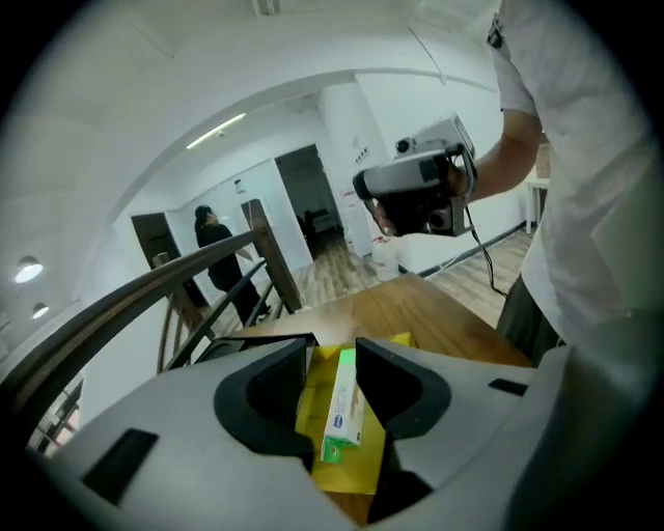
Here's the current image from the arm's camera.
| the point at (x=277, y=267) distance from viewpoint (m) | 1.63 |
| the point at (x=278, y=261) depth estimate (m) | 1.63 |
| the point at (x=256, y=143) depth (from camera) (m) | 2.90 |
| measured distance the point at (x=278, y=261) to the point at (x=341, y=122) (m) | 2.47 |
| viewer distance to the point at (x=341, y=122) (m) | 2.06 |
